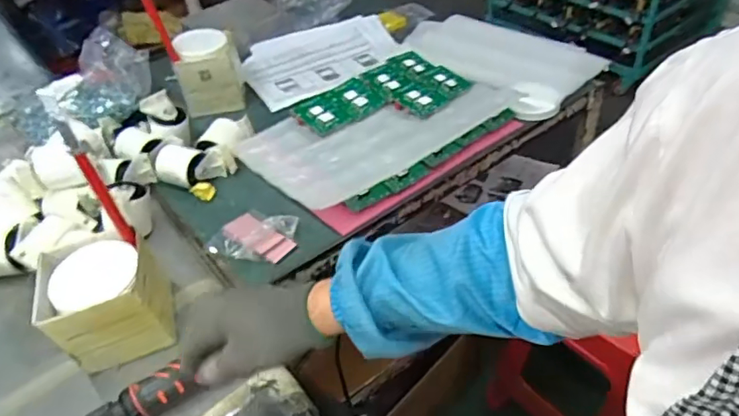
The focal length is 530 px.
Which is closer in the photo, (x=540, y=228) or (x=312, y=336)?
(x=540, y=228)

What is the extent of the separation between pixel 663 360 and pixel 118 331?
0.548m

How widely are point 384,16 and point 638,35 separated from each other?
1500 millimetres

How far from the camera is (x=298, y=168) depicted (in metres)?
0.825

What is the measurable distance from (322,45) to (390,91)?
13.30 inches

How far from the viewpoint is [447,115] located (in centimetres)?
88.7

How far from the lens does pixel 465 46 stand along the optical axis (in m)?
1.177

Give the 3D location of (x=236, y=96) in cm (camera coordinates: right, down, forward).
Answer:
(-25.4, -21.4, 104.7)

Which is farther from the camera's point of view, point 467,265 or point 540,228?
point 467,265

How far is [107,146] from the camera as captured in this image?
3.048ft

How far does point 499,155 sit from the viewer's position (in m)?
0.879

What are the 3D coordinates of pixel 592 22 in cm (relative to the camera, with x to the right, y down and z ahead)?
(103.0, -84.9, 242.3)

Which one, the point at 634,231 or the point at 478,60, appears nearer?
the point at 634,231

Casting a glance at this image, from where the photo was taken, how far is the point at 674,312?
21.9 cm

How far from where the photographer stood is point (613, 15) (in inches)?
92.17

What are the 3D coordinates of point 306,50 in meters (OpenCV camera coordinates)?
(-0.137, -0.352, 1.209)

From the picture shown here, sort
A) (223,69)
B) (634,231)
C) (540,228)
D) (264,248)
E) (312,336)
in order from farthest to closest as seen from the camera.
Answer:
(223,69) → (264,248) → (312,336) → (540,228) → (634,231)

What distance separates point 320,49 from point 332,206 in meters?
0.581

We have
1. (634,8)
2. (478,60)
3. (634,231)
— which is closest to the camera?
(634,231)

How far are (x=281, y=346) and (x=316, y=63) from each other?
82.4 cm

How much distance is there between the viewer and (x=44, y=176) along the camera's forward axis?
78.3 centimetres

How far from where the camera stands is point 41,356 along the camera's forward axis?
64.9 centimetres

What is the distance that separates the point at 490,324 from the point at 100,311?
405mm
